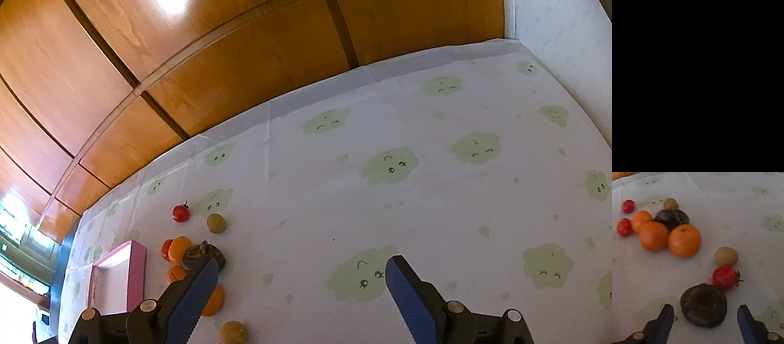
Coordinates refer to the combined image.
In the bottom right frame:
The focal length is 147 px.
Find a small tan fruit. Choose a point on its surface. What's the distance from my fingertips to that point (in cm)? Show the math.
Where the fingertips would meet: at (704, 306), depth ≈ 13.1 cm
Small tan fruit: at (726, 256), depth ≈ 16.9 cm
Ahead = object depth − fingertip depth = 16.9 − 13.1 = 3.8 cm
Right of the fingertips ≈ 2.6 cm
Down from the fingertips ≈ -4.9 cm
Straight-line distance = √(ahead² + right² + down²) = √(3.8² + 2.6² + (-4.9)²) = 6.7 cm
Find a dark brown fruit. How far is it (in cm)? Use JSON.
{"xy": [703, 309], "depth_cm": 13.2}
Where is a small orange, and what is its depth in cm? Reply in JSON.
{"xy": [640, 217], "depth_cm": 18.5}
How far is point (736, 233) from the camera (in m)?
0.22
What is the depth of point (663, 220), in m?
0.18
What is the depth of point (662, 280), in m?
0.17
